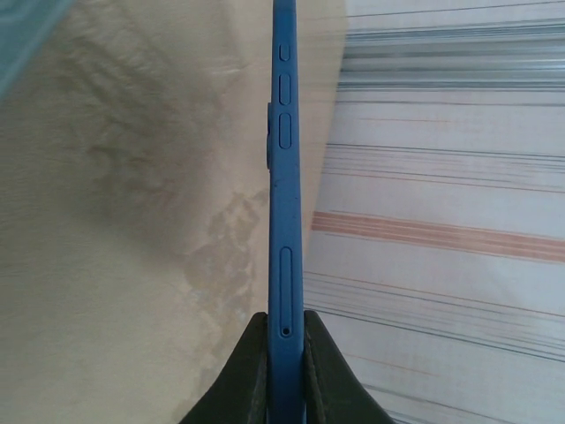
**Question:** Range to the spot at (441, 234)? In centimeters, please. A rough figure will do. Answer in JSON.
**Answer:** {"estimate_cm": 43}

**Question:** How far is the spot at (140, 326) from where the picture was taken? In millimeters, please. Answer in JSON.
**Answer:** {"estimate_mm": 145}

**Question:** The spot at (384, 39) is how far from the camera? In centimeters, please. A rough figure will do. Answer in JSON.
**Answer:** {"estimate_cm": 49}

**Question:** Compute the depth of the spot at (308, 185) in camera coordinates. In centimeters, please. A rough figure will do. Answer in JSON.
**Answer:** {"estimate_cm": 38}

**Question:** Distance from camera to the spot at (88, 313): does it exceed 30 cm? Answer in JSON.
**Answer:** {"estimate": false}

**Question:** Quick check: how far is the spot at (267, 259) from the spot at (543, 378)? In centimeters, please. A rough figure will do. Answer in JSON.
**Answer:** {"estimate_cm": 33}

